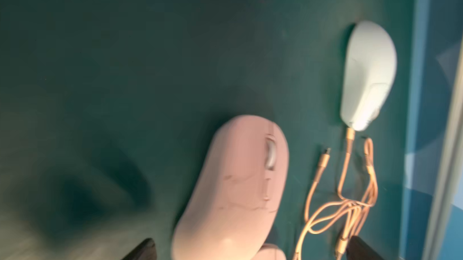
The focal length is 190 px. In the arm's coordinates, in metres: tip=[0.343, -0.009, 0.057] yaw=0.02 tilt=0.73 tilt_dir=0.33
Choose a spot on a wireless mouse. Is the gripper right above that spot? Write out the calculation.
Wireless mouse: pixel (225, 222)
Spot straight below the gripper: (238, 228)
Error right in the picture ≈ -0.006 m
Error up in the picture ≈ 0.004 m
Picture right, in the arm's axes = (cos(yaw), sin(yaw)) = (cos(0.02), sin(0.02)) = (1.000, 0.020)
Picture up, in the arm's axes = (-sin(yaw), cos(yaw)) = (-0.020, 1.000)
Move = error right × picture right + error up × picture up = -0.006 × (1.000, 0.020) + 0.004 × (-0.020, 1.000) = (-0.006, 0.004) m
New position = tip + move = (0.343, -0.009) + (-0.006, 0.004) = (0.337, -0.005) m
Length of the move = √((-0.006)² + 0.004²) = 0.007 m
Lined up (within 0.02 m)? 0.007 < 0.02, so yes
